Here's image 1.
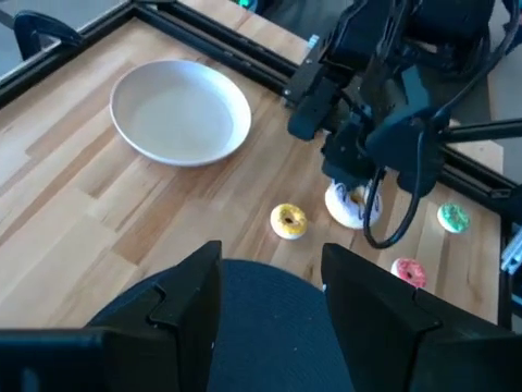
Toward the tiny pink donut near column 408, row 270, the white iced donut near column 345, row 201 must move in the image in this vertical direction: down.
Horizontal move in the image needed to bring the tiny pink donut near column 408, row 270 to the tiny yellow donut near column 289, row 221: left.
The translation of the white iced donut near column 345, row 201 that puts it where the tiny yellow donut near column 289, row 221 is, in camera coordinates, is 80 mm to the left, 27 mm down and 14 mm back.
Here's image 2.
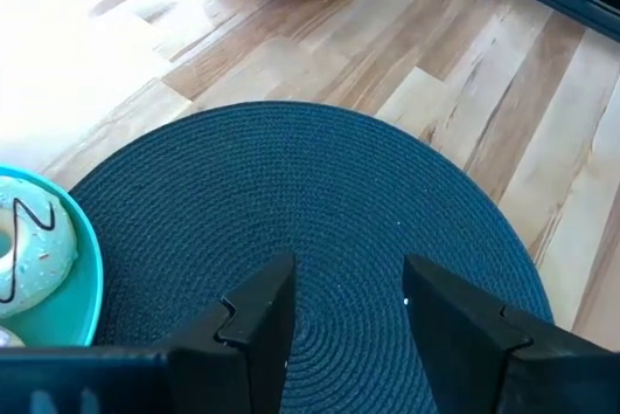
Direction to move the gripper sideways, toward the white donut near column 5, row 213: left.
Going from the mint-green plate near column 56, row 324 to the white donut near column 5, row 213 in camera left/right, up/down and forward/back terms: 26 mm to the left, 70 mm up and 8 mm back.
